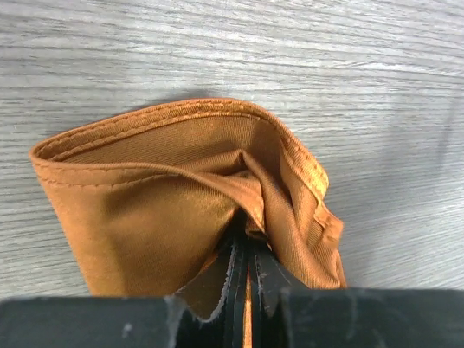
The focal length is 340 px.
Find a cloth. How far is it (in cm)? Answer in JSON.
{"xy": [145, 186], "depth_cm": 12.2}
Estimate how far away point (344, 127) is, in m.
0.163
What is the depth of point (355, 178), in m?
0.178
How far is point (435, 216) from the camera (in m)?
0.228
